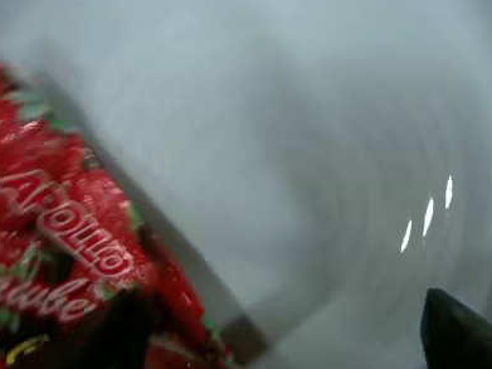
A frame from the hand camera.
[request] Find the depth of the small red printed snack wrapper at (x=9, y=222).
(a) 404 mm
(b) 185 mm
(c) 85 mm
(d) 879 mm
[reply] c
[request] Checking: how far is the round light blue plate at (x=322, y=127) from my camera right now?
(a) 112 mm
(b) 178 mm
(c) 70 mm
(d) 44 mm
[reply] a
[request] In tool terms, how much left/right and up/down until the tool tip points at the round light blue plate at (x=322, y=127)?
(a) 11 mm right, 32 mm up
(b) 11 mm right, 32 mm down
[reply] a
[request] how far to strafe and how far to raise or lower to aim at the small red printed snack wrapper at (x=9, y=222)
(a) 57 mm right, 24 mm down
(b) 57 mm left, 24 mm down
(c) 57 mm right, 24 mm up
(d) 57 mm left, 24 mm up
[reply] d
